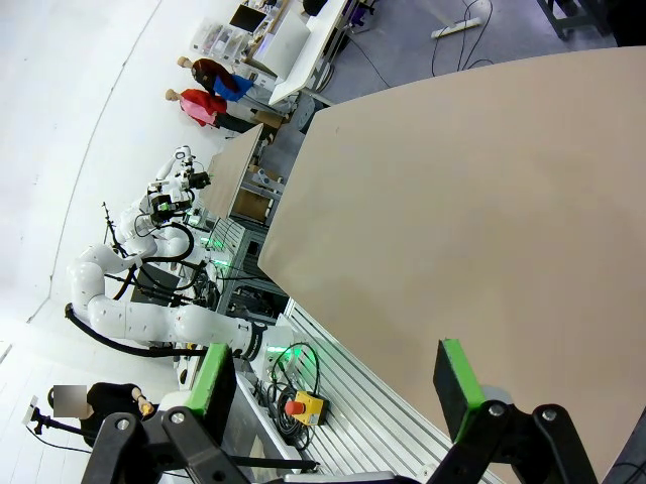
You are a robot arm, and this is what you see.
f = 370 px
The camera is separated from the tan table near (485, 202) by 52 centimeters.
The distance of the spot at (153, 155) from the tan table near (485, 202) is about 548 centimeters.
Taking depth into account, the spot at (321, 40) and the spot at (632, 271) are 174 centimeters apart.
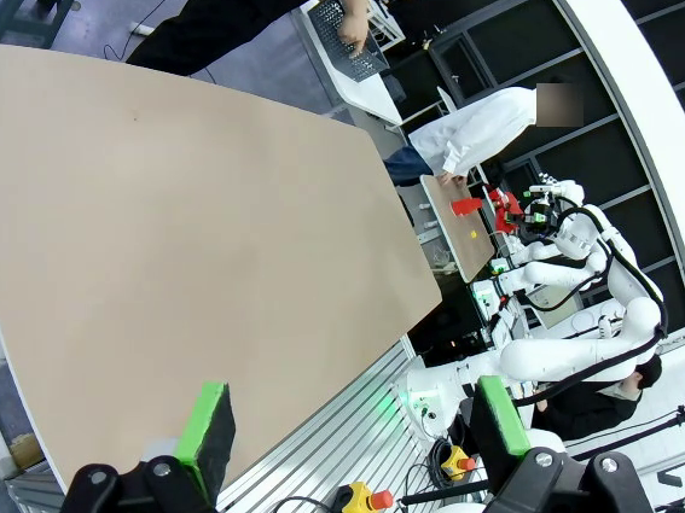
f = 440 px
The camera is separated from the spot at (40, 320) by 35 centimeters.
The distance of the beige table near (175, 215) from the spot at (596, 71) is about 448 centimeters.
Taking depth into account, the spot at (446, 340) and the spot at (418, 23) are 357 centimeters apart.
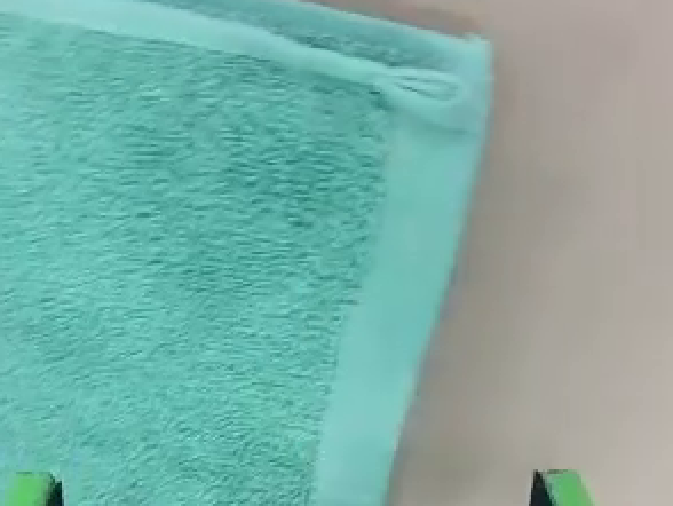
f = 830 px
The camera is separated from the spot at (117, 120) by 17 centimeters.
The distance of the spot at (623, 420) from the spot at (227, 115) is about 12 centimeters.
Taking depth into account, the spot at (161, 170) and the spot at (294, 168) are 3 centimeters apart.
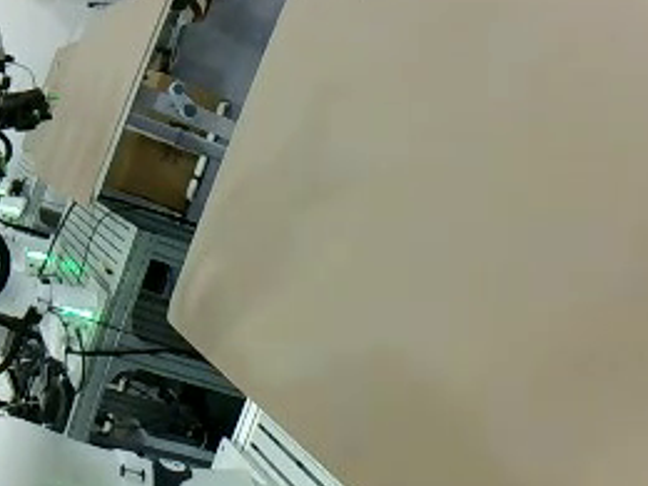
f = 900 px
The camera is separated from the spot at (76, 302) by 223 centimeters.
The distance of the spot at (158, 277) from the spot at (287, 23) is about 126 centimeters.
Taking depth into account, the spot at (380, 260) and the spot at (489, 307) are 18 centimeters apart.
